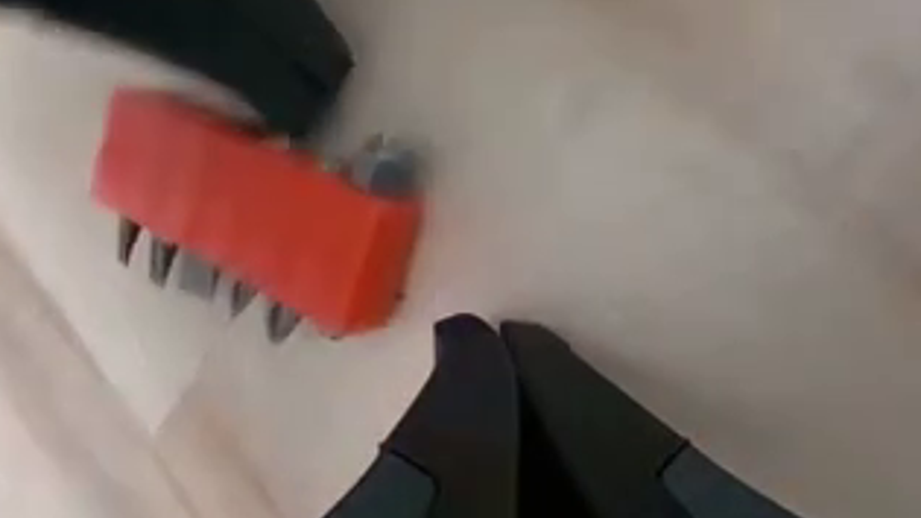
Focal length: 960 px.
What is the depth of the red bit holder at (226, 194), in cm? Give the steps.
True span ~ 1.8 cm
Edges: (226, 273), (276, 145)
Span in the image = sqrt((276 - 226)**2 + (273 - 145)**2) = 137 px
Depth = focal length * true span / span in the image = 960 * 1.8 / 137 = 12.6 cm
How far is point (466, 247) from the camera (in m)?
0.112
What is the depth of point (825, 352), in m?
0.091
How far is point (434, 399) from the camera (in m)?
0.084
